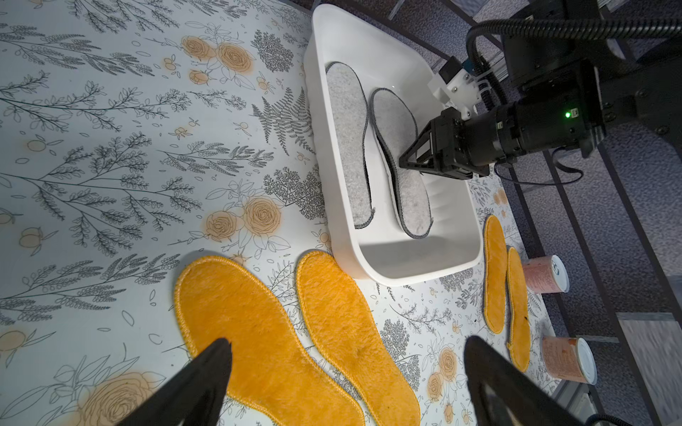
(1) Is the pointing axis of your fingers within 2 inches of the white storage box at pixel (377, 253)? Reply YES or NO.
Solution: NO.
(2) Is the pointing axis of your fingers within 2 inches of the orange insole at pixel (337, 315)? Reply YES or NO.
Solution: NO.
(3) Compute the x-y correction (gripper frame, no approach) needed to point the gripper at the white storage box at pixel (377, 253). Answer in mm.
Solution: It's 47 millimetres right and 110 millimetres down.
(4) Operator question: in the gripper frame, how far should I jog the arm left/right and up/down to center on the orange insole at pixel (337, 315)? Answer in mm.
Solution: You'd move 8 millimetres left and 136 millimetres down.
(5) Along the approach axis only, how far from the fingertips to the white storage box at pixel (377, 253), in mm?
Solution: Roughly 209 millimetres ahead of the tips.
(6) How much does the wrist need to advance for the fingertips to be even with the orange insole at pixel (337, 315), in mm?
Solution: 133 millimetres from the fingertips.
